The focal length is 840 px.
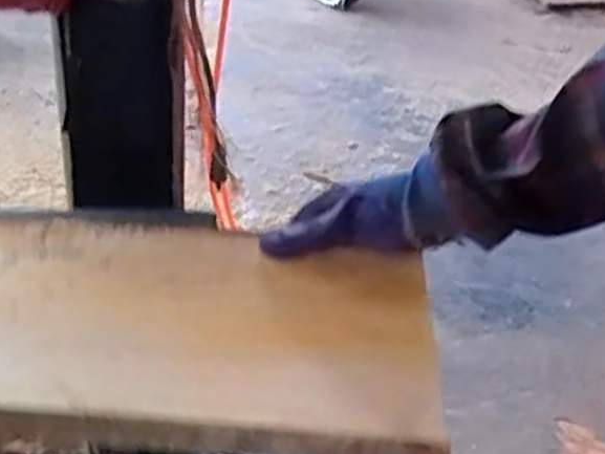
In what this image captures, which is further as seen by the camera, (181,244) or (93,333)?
(181,244)

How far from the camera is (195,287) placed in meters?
0.599

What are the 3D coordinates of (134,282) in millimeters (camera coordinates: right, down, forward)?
(-121, 40, 598)

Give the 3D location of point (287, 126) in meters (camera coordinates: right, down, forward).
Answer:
(-0.051, -0.327, 2.788)

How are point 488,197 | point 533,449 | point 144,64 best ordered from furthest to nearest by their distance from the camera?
point 533,449, point 144,64, point 488,197

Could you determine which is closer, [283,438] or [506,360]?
[283,438]

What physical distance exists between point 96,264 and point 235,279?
104mm

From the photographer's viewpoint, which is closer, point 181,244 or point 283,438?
point 283,438

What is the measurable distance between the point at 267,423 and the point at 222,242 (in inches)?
7.78

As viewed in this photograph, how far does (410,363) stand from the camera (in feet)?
1.744

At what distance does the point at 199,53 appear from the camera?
957 mm

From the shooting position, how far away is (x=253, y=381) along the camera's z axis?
0.510 meters

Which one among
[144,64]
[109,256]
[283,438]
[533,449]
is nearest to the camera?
[283,438]

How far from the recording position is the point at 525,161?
0.529m

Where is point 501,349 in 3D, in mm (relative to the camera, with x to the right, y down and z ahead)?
(449, 281, 1973)

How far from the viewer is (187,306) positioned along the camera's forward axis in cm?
58.1

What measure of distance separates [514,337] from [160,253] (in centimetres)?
150.3

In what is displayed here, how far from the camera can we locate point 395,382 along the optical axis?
519mm

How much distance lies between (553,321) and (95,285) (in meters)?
1.615

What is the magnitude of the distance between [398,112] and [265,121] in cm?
45.2

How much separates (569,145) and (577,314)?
1.604m

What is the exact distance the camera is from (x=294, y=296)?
590 mm

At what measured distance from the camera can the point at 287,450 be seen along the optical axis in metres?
0.485
